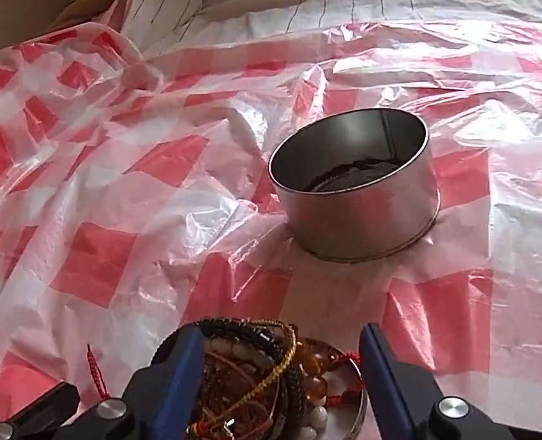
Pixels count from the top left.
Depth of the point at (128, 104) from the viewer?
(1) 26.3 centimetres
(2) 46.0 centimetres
2
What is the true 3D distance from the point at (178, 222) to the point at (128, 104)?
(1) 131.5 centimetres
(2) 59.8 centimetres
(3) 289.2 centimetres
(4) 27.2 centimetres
4
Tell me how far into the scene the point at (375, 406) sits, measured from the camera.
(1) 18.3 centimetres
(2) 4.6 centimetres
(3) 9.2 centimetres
3
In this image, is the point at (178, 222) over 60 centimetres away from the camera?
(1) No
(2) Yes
1
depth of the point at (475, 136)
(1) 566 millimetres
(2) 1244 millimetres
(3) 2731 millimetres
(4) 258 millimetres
4
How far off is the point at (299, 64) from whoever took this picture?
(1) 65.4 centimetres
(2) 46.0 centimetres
2
